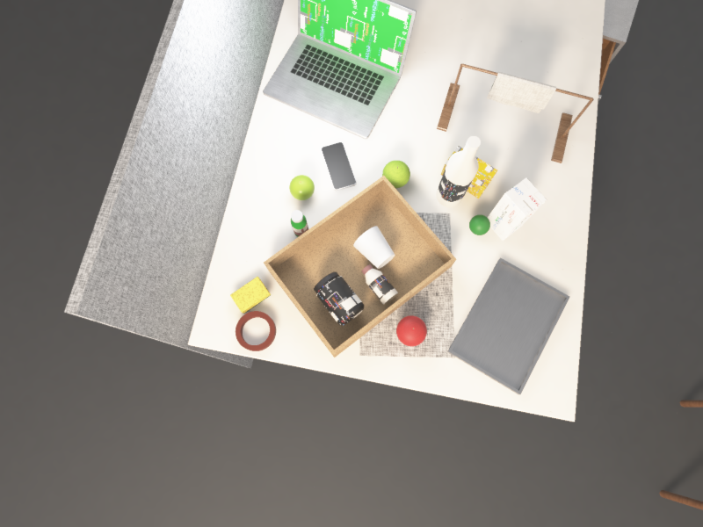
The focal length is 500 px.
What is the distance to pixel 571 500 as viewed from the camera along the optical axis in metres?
2.00

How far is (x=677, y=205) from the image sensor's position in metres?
2.34

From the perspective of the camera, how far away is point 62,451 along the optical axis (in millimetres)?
2062

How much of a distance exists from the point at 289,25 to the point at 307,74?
19.7 cm

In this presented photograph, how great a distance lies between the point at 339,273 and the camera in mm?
1346

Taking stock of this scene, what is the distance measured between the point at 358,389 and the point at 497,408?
1.943ft

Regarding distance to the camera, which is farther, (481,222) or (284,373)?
(284,373)

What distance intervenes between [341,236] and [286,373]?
3.206 ft

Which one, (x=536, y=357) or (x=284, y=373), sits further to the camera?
(x=284, y=373)

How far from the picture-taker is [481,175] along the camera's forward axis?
4.427 feet

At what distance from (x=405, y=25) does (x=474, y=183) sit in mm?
471

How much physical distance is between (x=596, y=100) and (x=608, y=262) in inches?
39.97

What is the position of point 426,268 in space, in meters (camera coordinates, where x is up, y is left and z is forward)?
(-0.013, -0.204, 1.349)

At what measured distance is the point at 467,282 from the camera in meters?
1.34

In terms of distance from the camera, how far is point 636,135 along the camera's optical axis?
2.44 metres

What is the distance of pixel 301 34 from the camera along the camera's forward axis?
1.54 m

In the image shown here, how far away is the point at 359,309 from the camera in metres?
1.25

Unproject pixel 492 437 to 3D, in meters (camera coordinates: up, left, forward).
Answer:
(-0.727, -0.588, 2.067)

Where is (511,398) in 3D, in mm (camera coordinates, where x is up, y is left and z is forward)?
(-343, -408, 1261)

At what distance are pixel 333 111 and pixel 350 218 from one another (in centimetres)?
33.9
